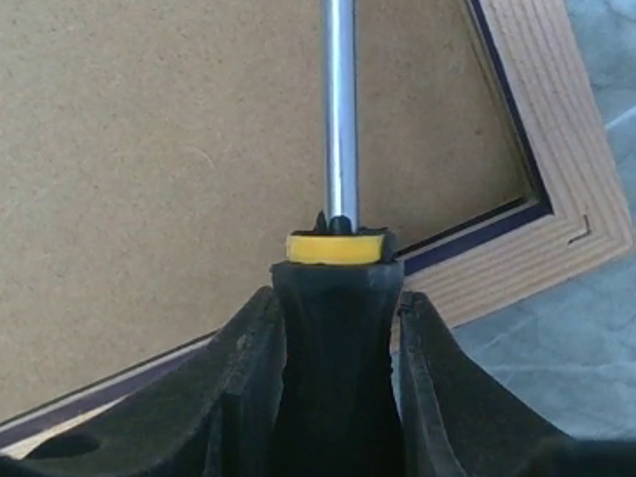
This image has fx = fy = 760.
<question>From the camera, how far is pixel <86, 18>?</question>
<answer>Around 0.140 metres.</answer>
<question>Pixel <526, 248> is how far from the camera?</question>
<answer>Around 0.157 metres.</answer>
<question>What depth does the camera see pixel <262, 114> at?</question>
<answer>Around 0.147 metres.</answer>
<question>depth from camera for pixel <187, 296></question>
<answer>Around 0.160 metres.</answer>
